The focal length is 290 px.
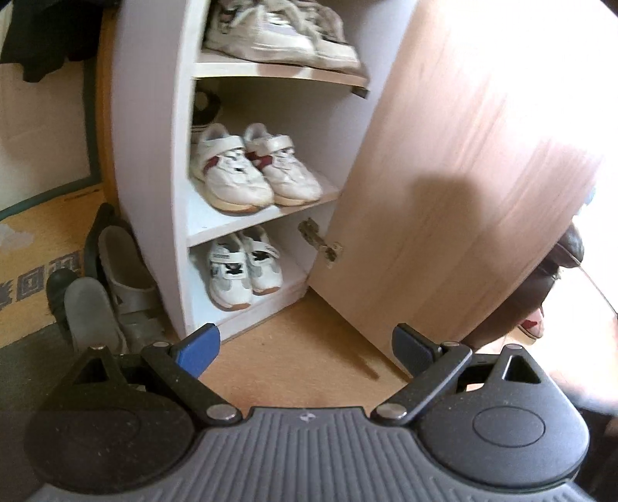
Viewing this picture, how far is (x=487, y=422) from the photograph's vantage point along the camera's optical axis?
49 mm

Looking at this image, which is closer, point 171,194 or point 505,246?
point 171,194

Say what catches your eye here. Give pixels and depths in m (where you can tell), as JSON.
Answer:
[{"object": "patterned rug", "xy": [35, 246]}, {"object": "white shoe cabinet", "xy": [154, 155], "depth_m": 0.265}, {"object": "wooden floor", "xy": [293, 363], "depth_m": 0.555}, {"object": "dark brown shoe", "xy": [541, 278], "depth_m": 0.314}]

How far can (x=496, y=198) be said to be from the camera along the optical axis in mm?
291

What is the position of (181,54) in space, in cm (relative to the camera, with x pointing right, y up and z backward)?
(-9.2, 15.0, -15.9)

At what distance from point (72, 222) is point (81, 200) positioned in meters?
0.106

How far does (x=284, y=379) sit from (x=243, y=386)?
8.2cm

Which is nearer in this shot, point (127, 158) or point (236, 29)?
point (236, 29)

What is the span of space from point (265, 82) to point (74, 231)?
2.031ft

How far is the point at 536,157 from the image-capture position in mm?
235

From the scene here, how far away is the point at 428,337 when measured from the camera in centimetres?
44.3

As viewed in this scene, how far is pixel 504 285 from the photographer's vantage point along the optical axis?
32.1 centimetres

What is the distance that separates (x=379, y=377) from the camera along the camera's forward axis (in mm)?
578

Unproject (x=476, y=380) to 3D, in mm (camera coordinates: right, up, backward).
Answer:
(59, -42, -82)

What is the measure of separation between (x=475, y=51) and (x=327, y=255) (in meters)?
0.421

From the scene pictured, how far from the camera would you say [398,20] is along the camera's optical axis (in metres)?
0.271

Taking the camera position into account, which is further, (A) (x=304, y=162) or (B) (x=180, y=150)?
(A) (x=304, y=162)

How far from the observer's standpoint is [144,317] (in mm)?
443
